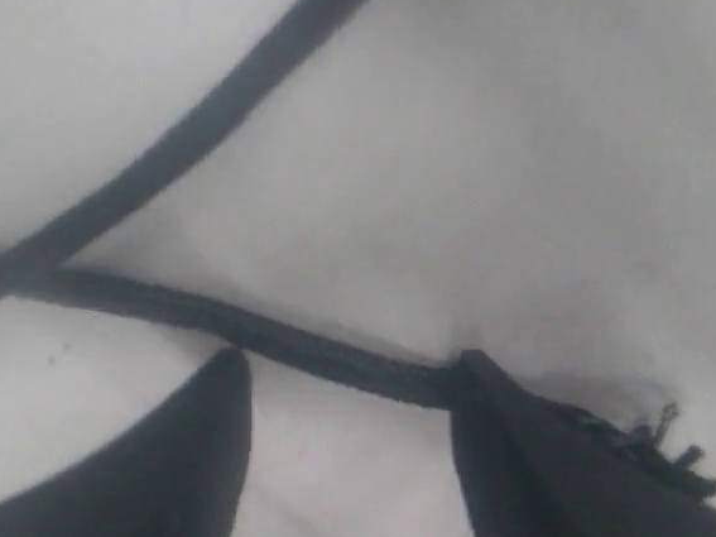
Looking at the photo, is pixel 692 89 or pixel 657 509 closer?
pixel 657 509

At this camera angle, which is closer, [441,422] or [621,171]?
[621,171]

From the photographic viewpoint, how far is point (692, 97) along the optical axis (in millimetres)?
98

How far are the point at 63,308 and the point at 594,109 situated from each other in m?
0.104

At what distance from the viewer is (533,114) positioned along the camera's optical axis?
100mm

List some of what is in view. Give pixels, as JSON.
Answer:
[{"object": "strand", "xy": [294, 340]}]

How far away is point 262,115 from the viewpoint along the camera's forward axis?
0.336ft

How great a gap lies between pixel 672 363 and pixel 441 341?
44 mm

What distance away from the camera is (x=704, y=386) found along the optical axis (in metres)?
0.123

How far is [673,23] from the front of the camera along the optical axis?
9.3 cm

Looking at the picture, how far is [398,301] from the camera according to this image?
118 millimetres

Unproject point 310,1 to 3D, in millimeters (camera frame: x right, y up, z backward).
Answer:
(-7, 41, -94)

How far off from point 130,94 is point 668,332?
0.345 feet

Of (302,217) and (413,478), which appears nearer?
(302,217)

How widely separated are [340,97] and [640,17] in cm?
4.7

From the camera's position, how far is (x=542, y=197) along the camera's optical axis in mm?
107

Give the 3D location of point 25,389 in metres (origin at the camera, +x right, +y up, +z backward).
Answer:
(-0.071, -0.026, -0.135)

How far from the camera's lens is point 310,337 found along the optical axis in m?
0.123
